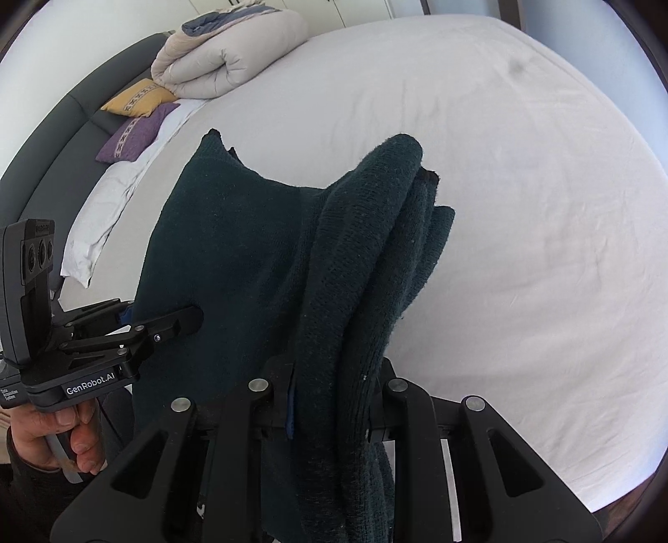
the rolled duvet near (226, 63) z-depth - 73.3 centimeters
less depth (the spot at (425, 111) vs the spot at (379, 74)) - the spot at (425, 111)
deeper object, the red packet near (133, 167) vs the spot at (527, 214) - no red packet visible
